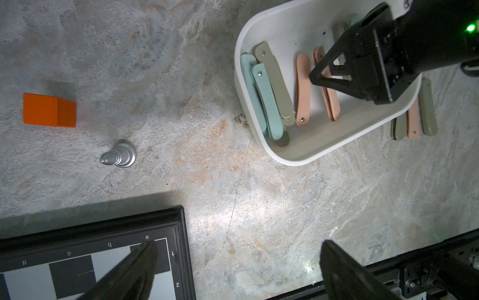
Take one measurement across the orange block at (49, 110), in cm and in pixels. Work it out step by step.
Physical size ≈ 2.9 cm
Edges: (48, 126), (50, 96)
Apparent size = √((50 - 48)² + (126 - 96)²) = 30 px
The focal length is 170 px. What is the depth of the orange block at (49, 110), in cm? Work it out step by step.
Distance = focal length × physical size / apparent size = 170 × 2.9 / 30 = 16.4 cm
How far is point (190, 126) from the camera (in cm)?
23.1
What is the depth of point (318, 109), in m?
0.264
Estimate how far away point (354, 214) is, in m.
0.303
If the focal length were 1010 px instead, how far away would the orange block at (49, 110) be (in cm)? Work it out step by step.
Distance = focal length × physical size / apparent size = 1010 × 2.9 / 30 = 97.6 cm
